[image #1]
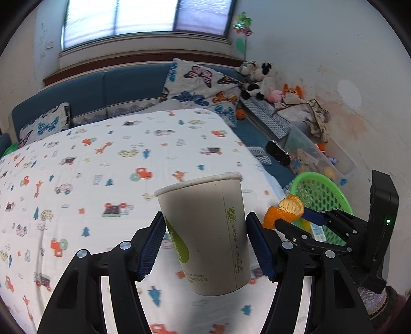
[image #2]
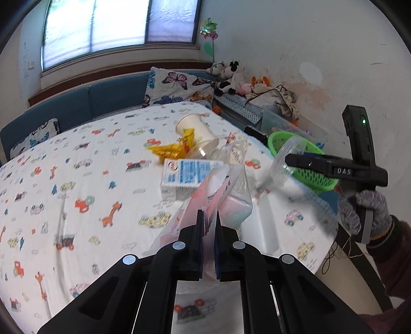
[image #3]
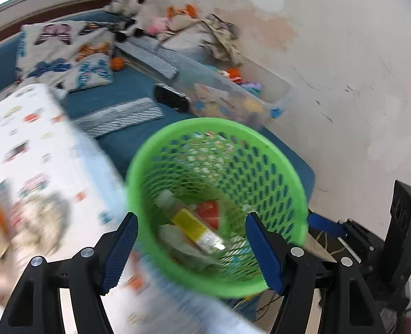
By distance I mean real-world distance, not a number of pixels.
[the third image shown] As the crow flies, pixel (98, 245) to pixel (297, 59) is 85 centimeters.
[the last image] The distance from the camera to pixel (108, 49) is 82 centimeters.
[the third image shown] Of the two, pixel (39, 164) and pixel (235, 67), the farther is pixel (235, 67).
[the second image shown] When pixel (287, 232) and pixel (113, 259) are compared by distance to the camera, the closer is pixel (113, 259).
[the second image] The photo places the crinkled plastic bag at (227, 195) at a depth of 13 centimeters.
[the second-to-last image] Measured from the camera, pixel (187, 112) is 56 centimeters away.
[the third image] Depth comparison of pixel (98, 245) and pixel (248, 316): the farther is pixel (248, 316).
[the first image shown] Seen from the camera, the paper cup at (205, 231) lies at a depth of 9 centimeters.
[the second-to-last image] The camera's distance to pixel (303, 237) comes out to 23 centimeters.
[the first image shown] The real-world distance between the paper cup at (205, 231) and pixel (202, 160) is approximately 27 centimeters.
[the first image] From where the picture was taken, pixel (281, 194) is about 32 centimeters away.
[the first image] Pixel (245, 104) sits 116 centimeters from the camera.
